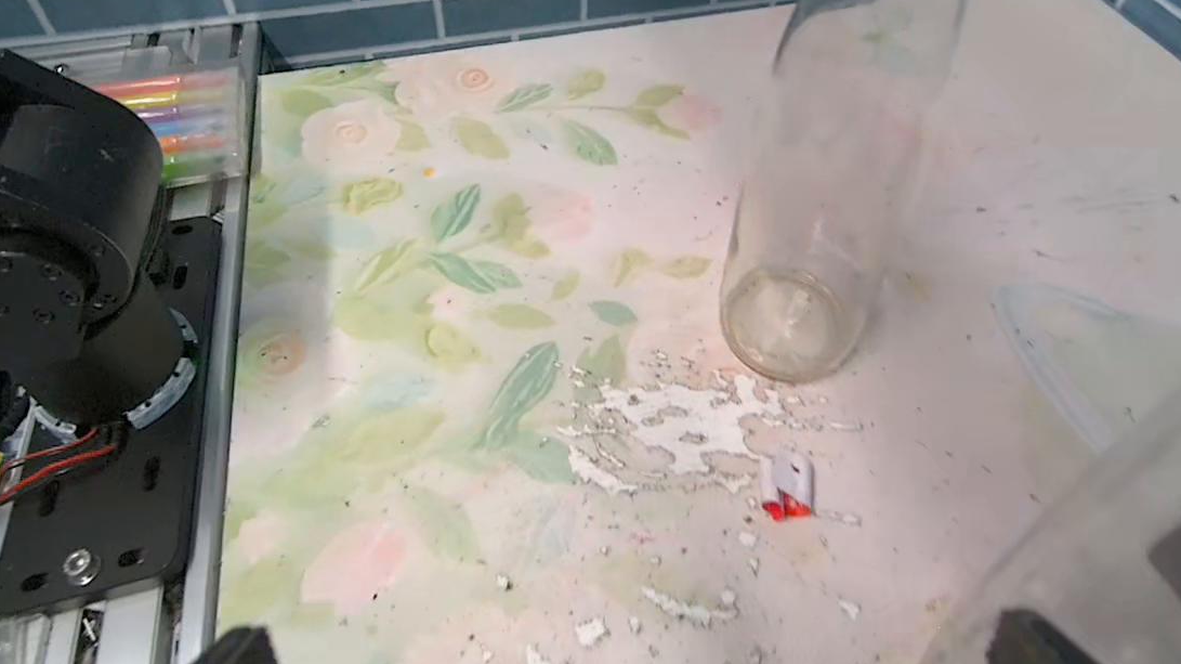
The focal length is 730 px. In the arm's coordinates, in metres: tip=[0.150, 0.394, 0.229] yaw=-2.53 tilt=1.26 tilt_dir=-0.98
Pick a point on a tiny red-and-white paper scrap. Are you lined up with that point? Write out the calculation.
Tiny red-and-white paper scrap: pixel (788, 484)
Spot straight below the gripper: below the image
Error right in the image ≈ 0.089 m
Error up in the image ≈ 0.130 m
Image right, in the arm's axes = (cos(yaw), sin(yaw)) = (cos(-2.53), sin(-2.53)) = (-0.819, -0.574)
Image up, in the arm's axes = (-sin(yaw), cos(yaw)) = (0.574, -0.819)
Move = error right · image right + error up · image up = 0.089 · (-0.819, -0.574) + 0.130 · (0.574, -0.819) = (0.002, -0.158) m
Target = tip + move = (0.150, 0.394) + (0.002, -0.158) = (0.152, 0.236) m
Length of the move = √(0.002² + (-0.158)²) = 0.158 m
Lined up (within 0.02 m)? 0.158 ≥ 0.02, so no
